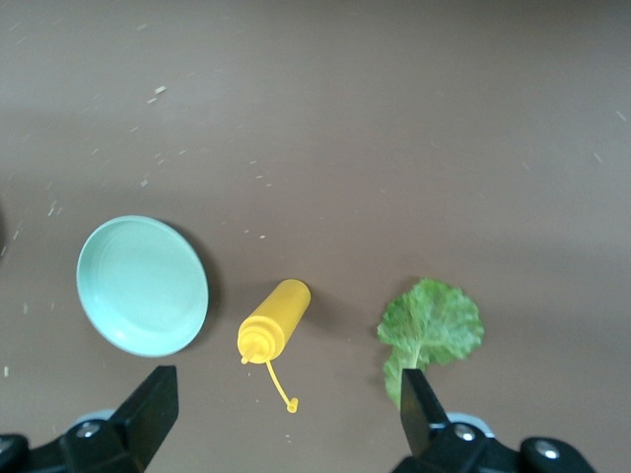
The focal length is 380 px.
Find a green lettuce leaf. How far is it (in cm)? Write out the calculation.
Pixel: (432, 324)
Endpoints: (389, 357), (470, 299)
Size in pixels = sqrt((470 - 389)^2 + (357 - 299)^2) = 100 px
Real size: about 12.2 cm
Depth = focal length * real size / size in pixels = 380 * 12.2 / 100 = 46.4 cm
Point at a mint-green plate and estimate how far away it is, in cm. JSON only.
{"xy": [141, 276], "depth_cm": 53.6}
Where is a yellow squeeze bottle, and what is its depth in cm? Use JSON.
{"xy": [266, 330], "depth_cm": 35.6}
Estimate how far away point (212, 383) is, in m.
0.556
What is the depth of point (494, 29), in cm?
40.0
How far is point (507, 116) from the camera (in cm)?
41.4
